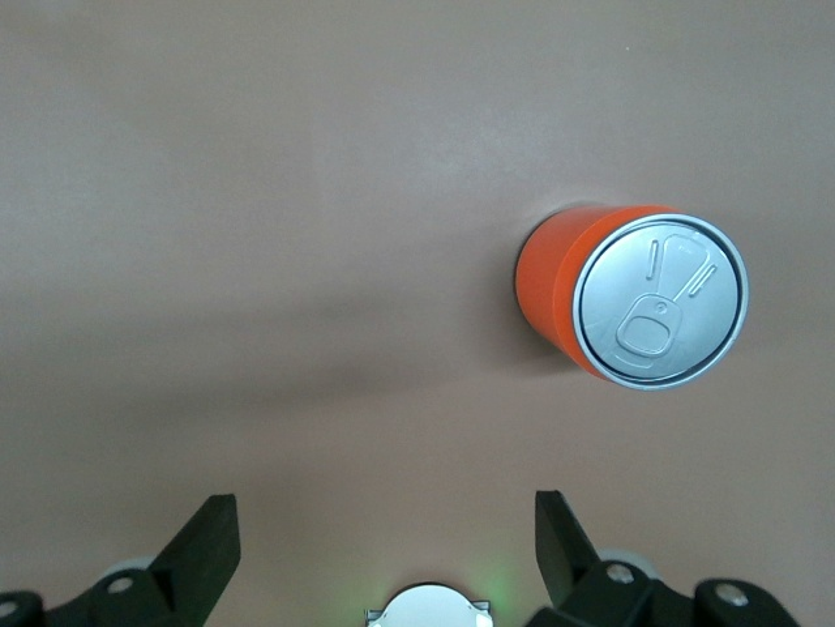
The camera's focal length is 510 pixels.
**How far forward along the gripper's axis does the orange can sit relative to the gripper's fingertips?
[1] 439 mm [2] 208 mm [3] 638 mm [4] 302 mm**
4

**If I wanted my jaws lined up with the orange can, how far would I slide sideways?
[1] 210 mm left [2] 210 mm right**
2

